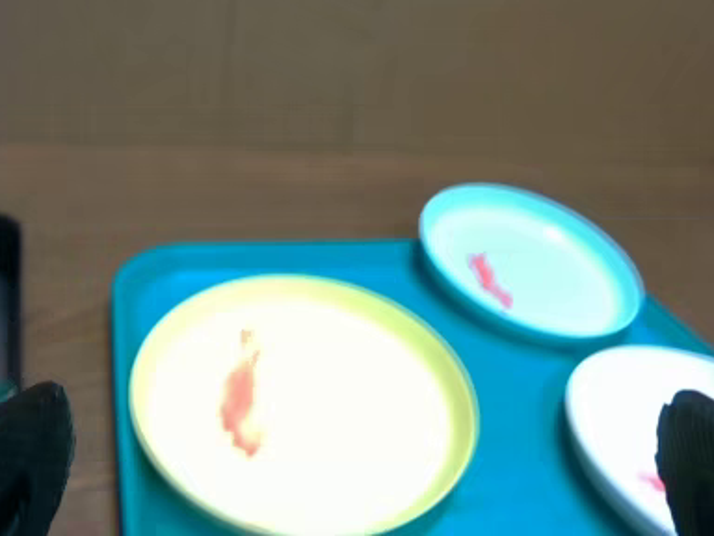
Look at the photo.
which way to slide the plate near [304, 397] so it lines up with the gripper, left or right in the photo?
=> Right.
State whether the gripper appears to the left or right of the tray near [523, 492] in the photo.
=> Left.
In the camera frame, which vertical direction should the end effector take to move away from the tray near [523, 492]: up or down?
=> Up.
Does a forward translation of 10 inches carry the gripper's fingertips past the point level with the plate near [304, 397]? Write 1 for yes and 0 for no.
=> 1
